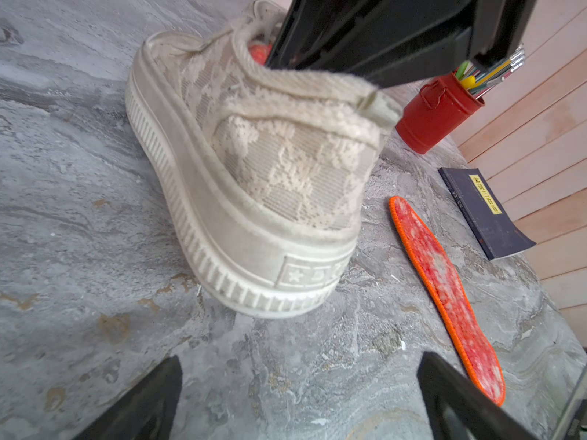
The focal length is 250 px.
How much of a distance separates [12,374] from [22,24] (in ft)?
0.76

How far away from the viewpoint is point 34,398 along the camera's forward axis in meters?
0.11

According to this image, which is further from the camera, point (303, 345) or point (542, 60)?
point (542, 60)

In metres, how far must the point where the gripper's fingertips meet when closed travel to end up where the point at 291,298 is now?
0.02

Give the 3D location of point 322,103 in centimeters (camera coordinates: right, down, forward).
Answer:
(0.9, -3.2, 7.4)

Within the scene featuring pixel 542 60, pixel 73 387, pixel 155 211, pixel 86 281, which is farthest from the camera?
pixel 542 60

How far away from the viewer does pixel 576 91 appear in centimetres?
51.1

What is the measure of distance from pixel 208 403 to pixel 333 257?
0.11m

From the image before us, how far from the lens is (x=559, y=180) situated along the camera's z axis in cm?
52.7

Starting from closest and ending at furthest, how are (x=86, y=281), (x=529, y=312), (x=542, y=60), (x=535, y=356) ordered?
1. (x=86, y=281)
2. (x=535, y=356)
3. (x=529, y=312)
4. (x=542, y=60)

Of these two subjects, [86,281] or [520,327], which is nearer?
[86,281]

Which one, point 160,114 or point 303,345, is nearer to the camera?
point 160,114

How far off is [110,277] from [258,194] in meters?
0.12

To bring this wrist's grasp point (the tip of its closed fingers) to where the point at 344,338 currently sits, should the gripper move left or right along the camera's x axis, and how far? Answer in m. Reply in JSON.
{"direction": "right", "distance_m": 0.039}

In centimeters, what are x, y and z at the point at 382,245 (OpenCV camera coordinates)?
(10.3, 2.8, 28.2)

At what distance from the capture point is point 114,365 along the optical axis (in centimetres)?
12.8

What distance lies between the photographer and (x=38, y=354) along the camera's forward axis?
0.12 metres

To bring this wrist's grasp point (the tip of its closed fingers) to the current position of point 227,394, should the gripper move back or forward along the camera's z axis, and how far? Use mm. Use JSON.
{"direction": "forward", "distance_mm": 51}

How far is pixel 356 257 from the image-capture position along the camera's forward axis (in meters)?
0.25

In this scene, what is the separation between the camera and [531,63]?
566 mm

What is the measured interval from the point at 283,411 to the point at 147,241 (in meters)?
0.13

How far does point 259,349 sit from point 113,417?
10.8cm

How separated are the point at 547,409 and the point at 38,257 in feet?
1.69

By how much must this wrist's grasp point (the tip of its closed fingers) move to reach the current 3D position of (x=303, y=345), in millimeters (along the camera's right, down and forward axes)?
(5, 35, 87)

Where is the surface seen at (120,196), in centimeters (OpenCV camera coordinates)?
(-11.6, -1.5, 16.9)

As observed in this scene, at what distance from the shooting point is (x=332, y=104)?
0.07 meters

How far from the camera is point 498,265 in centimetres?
41.2
